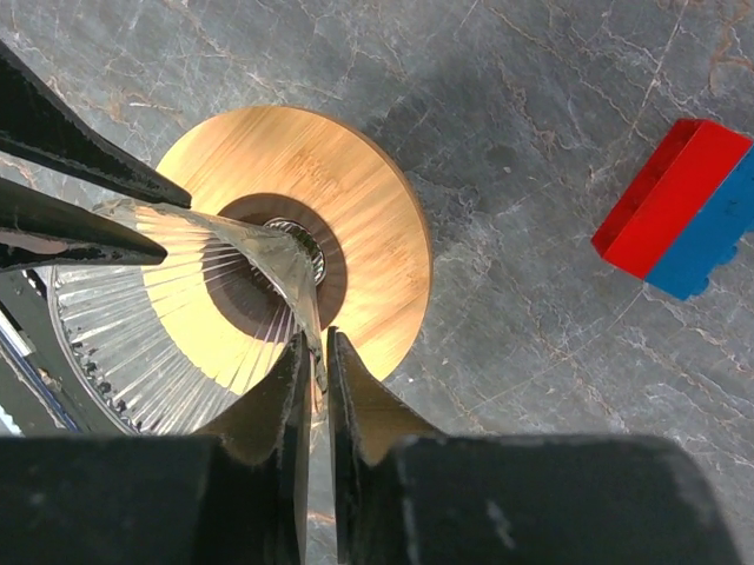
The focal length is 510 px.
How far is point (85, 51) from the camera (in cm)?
29.7
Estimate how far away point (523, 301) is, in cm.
26.4
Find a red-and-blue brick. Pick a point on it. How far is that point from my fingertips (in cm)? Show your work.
Where the fingertips would meet: at (320, 341), depth: about 15.0 cm
Red-and-blue brick: at (712, 179), depth: about 19.5 cm
Ahead = object depth - fingertip depth = 19.5 - 15.0 = 4.5 cm
Right of the fingertips: about 15.1 cm
Down from the fingertips: about -5.7 cm
Total distance = sqrt(ahead^2 + right^2 + down^2) = sqrt(4.5^2 + 15.1^2 + (-5.7)^2) = 16.8 cm
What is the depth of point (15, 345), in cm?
39.3
